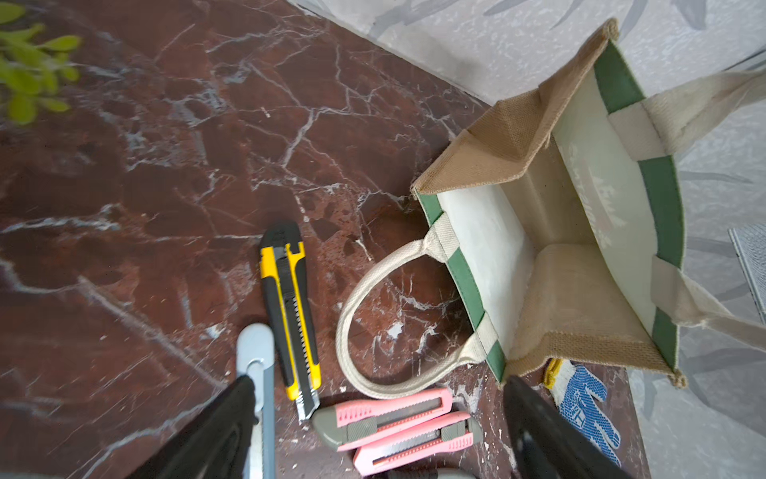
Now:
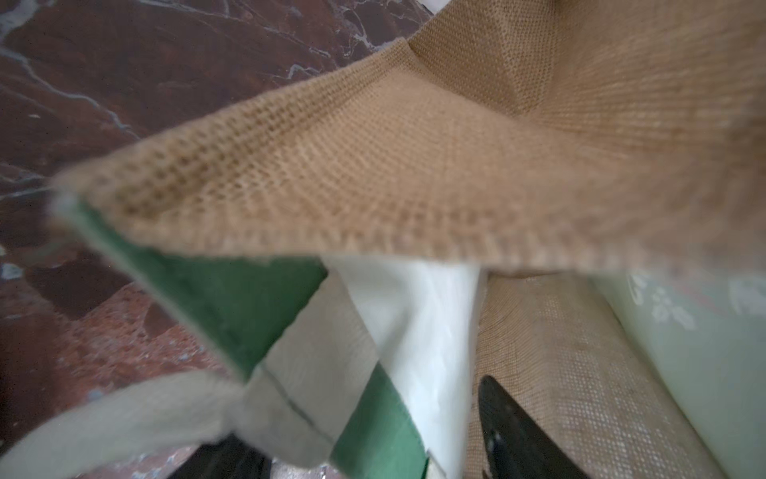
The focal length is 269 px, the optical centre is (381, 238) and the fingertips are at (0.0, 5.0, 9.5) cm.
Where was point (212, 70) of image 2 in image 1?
[365, 139]
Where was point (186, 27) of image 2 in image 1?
[355, 122]
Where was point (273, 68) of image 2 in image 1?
[388, 136]
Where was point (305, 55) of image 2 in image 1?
[402, 128]
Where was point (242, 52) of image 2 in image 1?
[376, 130]
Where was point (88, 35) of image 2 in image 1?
[325, 130]
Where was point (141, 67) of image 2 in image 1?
[341, 141]
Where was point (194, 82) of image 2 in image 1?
[358, 145]
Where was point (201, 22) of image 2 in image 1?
[360, 119]
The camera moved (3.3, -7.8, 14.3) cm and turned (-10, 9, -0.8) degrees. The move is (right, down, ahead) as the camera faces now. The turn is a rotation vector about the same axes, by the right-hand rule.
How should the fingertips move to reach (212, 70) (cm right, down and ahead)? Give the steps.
Same point in image 1: (365, 139)
Lens distortion: small
Corrected for the turn = (365, 139) rotated by (10, -9, 0.8) degrees = (320, 78)
Shift in x = 320 - 212 = 108 px
Pixels from centre = 320 - 381 = -61 px
Depth = (focal length * move right - pixels from centre * move ahead) / shift = (269 * 3.3 - (-61) * 14.3) / 108 = (887.7 - (-872.3)) / 108 = 1760 / 108 = 16.3 cm
Right of the camera ~ -10.3 cm
Down from the camera ~ -9.6 cm
Offset = (right, down, depth) - fingertips = (-10.3, -9.6, 16.3) - (0.0, 5.0, 9.5) = (-10.3, -14.6, 6.8) cm
Would closing now pinch that exact spot? no
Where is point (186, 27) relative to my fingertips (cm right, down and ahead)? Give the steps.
Same point in image 1: (355, 122)
Lens distortion: small
Corrected for the turn = (355, 122) rotated by (10, -9, 0.8) degrees = (309, 56)
Shift in x = 309 - 186 = 123 px
Pixels from centre = 309 - 381 = -72 px
Depth = (focal length * move right - pixels from centre * move ahead) / shift = (269 * 3.3 - (-72) * 14.3) / 123 = (887.7 - (-1029.6)) / 123 = 1917.3 / 123 = 15.6 cm
Right of the camera ~ -11.4 cm
Down from the camera ~ -11.5 cm
Offset = (right, down, depth) - fingertips = (-11.4, -11.5, 15.6) - (0.0, 5.0, 9.5) = (-11.4, -16.5, 6.1) cm
Would closing now pinch that exact spot? no
